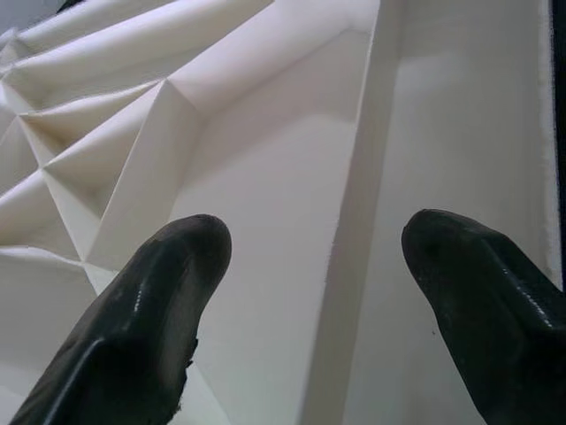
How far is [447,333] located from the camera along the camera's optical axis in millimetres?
82

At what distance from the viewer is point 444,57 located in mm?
184

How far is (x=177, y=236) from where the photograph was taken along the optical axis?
7.6 centimetres

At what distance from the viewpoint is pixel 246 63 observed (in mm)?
246

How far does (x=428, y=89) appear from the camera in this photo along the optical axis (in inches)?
7.07

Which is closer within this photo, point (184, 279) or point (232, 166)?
point (184, 279)

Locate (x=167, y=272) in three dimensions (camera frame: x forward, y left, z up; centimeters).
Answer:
(6.5, 2.1, -1.1)

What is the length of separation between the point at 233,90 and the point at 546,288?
235 mm

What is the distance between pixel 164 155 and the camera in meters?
0.244

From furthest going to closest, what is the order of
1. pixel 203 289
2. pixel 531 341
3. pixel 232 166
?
pixel 232 166
pixel 203 289
pixel 531 341

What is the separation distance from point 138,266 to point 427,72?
6.90 inches

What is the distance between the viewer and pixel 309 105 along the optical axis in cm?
21.5

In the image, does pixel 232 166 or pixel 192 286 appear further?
pixel 232 166

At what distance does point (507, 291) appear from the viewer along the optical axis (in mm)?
62

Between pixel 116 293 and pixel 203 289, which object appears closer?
pixel 116 293

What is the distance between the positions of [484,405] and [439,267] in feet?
0.092

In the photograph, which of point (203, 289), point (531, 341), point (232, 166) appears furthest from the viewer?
point (232, 166)

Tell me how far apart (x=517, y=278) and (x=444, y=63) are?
15.4 centimetres

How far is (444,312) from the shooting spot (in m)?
0.083

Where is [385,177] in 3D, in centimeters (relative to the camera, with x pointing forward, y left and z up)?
(16.3, -4.5, 1.6)

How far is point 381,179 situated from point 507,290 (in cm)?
10.4

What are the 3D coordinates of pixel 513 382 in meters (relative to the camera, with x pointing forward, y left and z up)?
(0.060, -0.039, -0.029)
